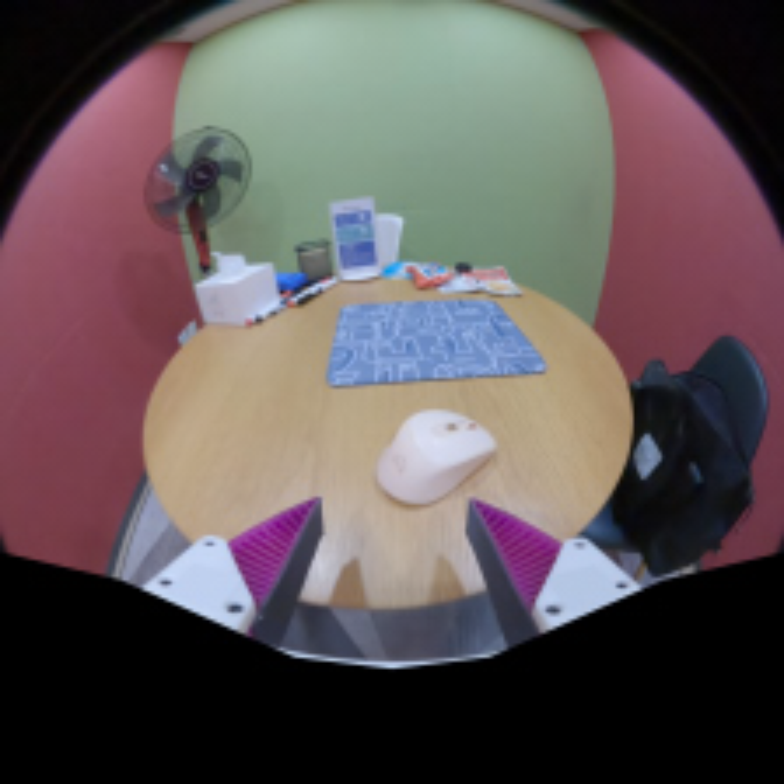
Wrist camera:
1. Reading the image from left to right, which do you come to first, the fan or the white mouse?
The fan.
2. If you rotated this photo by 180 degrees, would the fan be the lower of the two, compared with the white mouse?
Yes.
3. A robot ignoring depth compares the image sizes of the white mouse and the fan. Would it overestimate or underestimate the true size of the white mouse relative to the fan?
Overestimate.
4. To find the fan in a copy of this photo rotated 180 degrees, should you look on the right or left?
Right.
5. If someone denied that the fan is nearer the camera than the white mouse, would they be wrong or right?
Right.
